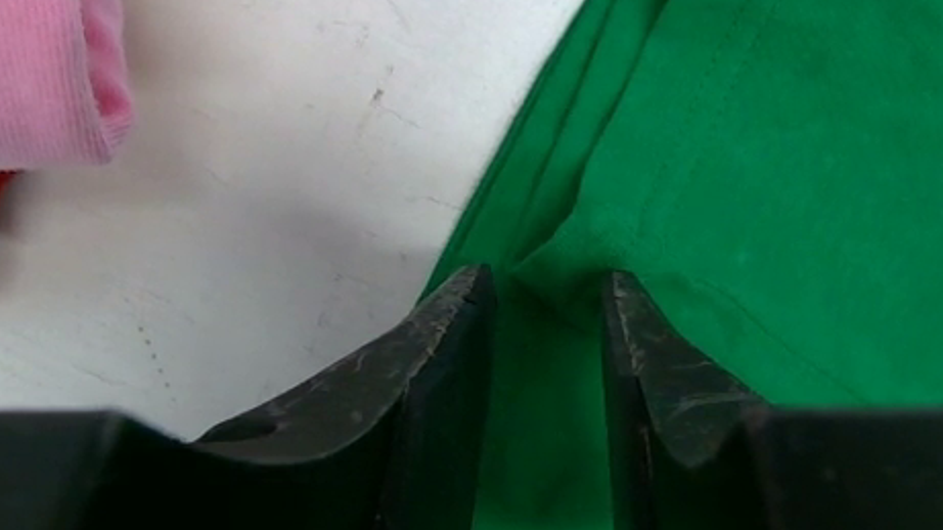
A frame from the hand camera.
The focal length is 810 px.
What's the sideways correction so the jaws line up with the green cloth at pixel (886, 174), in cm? right: 7.4 centimetres
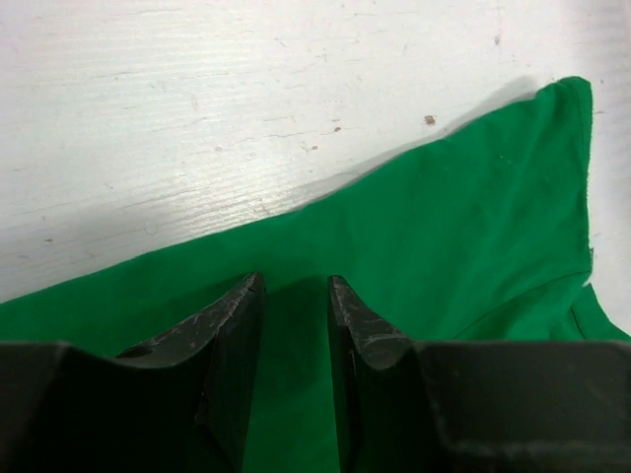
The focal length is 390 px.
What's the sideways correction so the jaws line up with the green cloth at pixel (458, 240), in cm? right: 8.2 centimetres
